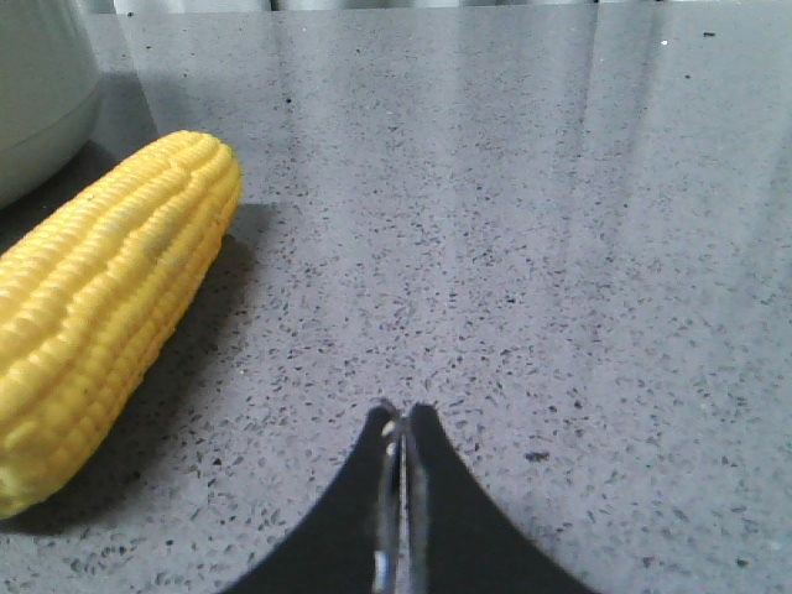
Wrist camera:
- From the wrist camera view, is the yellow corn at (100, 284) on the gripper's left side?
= Yes.
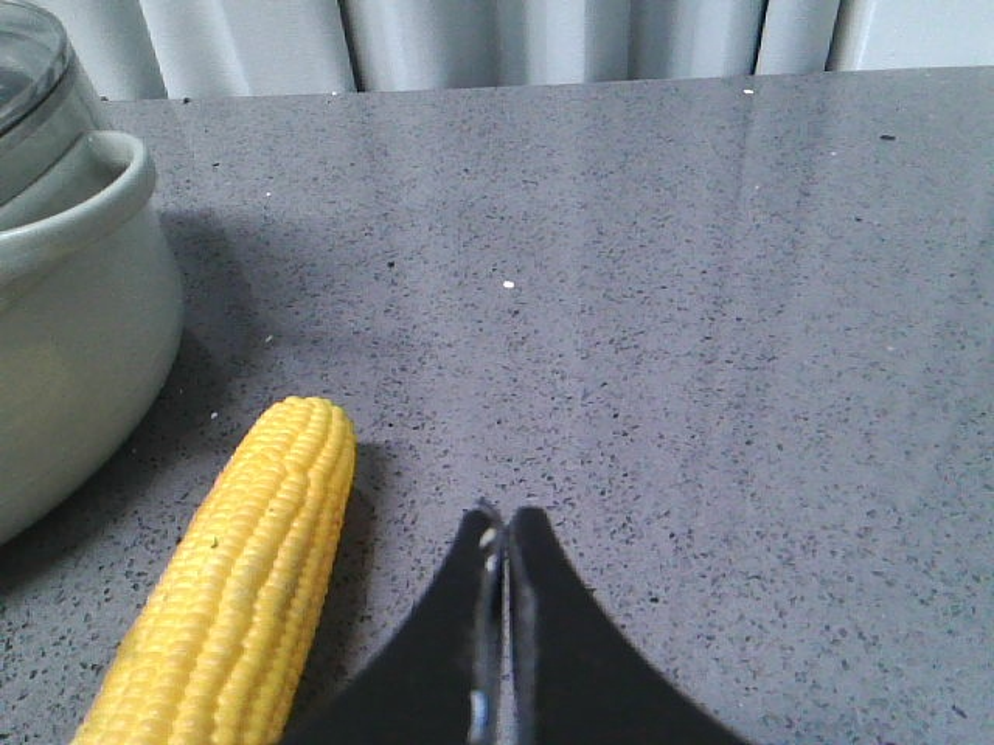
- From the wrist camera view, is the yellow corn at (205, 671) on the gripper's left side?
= Yes.
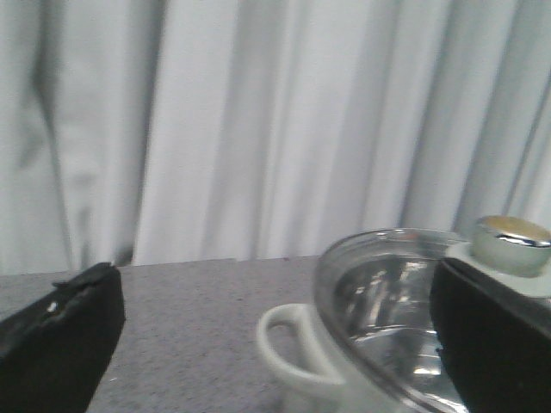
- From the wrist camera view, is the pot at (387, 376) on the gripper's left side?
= No.
